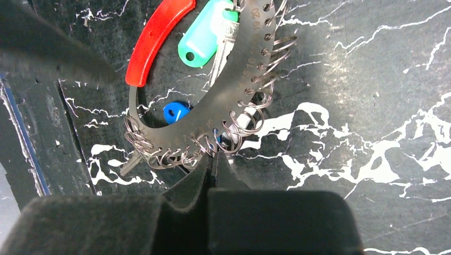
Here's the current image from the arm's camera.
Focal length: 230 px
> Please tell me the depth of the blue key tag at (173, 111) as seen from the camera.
I'd say 0.172 m.
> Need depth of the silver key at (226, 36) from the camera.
The silver key at (226, 36) sits about 0.144 m away.
